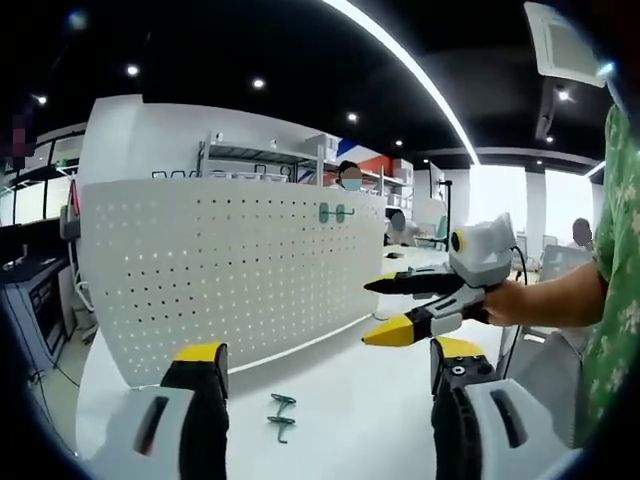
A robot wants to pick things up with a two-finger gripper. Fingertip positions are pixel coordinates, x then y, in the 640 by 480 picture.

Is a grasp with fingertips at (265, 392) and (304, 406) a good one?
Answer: Yes

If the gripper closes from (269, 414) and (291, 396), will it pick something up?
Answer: Yes

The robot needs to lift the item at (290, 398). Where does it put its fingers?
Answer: [[267, 412], [292, 396]]

